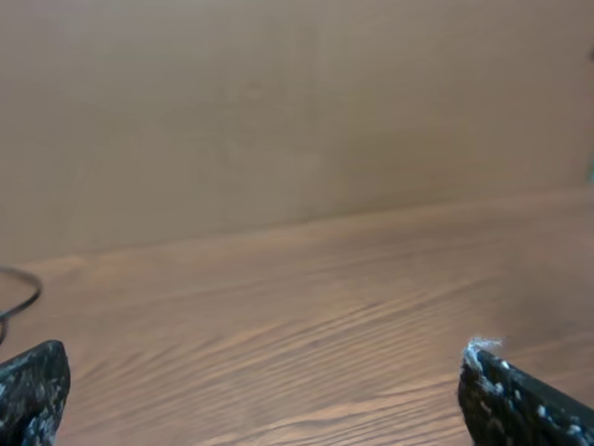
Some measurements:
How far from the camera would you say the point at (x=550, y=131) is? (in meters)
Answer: 0.853 meters
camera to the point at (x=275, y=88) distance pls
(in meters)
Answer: 0.608 meters
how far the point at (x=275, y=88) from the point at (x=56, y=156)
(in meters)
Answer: 0.327 meters
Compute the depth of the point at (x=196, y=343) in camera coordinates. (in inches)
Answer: 15.8 inches
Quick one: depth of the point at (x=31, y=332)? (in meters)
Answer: 0.408 meters
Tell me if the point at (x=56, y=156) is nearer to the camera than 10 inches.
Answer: no
